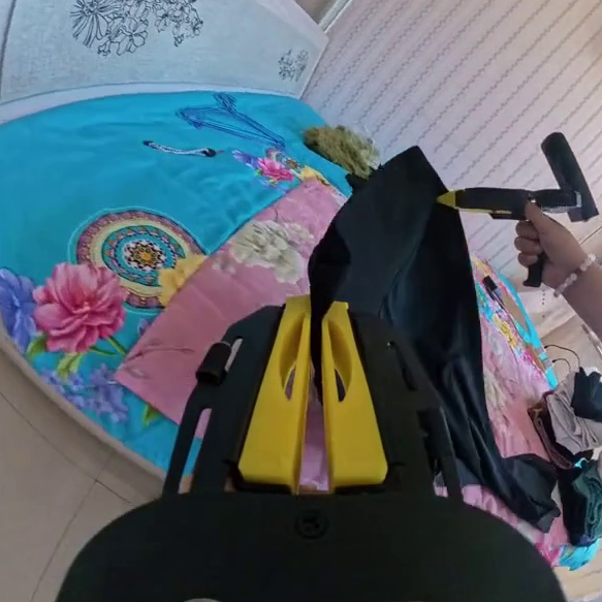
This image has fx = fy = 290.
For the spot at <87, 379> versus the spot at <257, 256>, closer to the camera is the spot at <87, 379>.
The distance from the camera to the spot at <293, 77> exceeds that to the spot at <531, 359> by 0.21 m.
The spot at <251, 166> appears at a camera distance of 0.80 m.
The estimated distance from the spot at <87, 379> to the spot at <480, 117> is 2.44 m.
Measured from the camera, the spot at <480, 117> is 1.57 m away.
